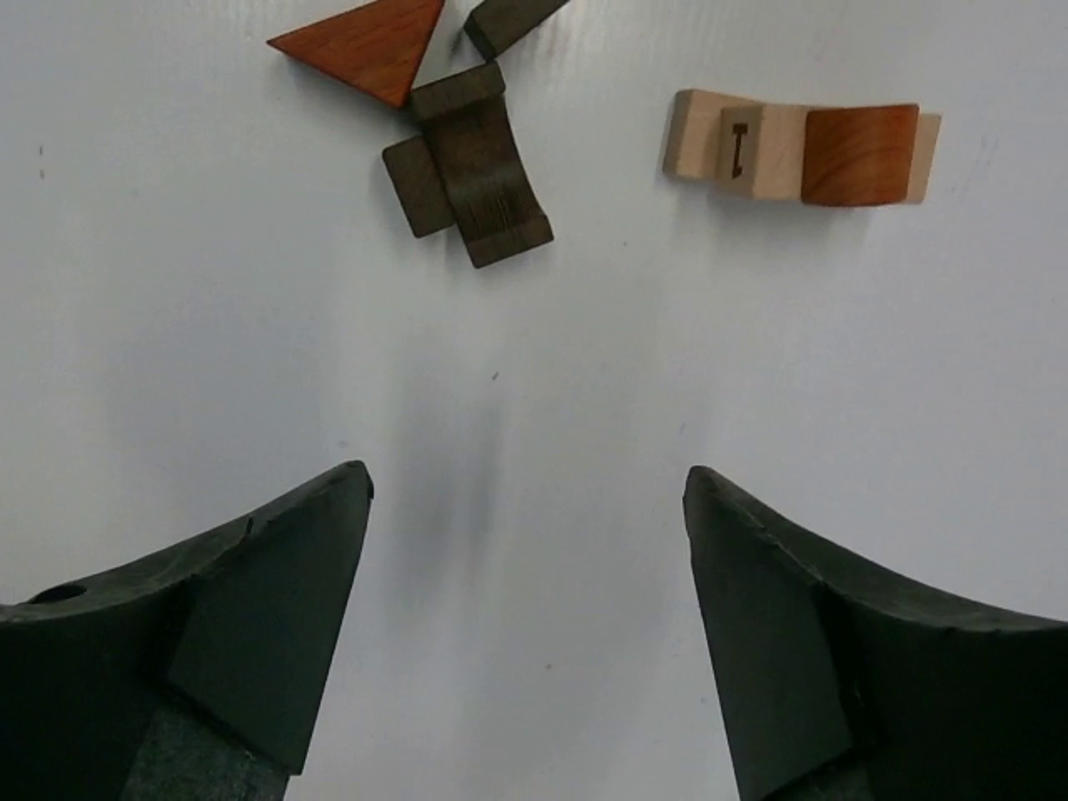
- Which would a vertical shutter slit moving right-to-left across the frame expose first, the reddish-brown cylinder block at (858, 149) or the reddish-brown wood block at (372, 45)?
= the reddish-brown cylinder block
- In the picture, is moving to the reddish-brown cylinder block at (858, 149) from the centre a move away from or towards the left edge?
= away from
